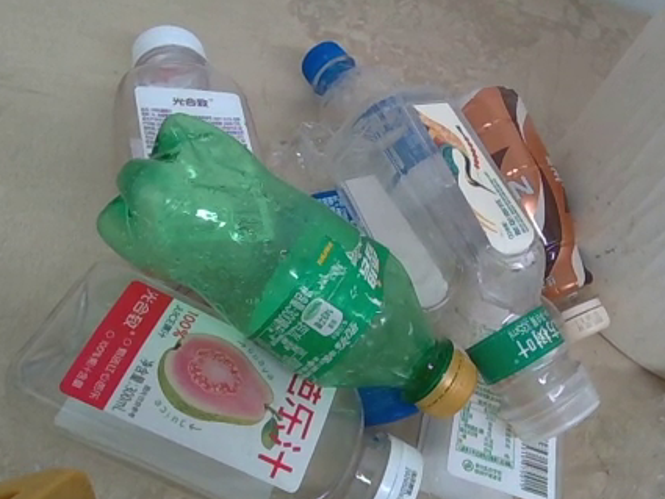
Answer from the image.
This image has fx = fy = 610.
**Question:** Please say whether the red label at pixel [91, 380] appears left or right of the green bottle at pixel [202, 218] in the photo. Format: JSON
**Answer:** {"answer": "left"}

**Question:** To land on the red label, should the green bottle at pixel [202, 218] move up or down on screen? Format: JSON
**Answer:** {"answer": "down"}

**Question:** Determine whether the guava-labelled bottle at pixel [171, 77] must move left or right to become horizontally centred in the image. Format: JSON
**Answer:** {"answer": "right"}

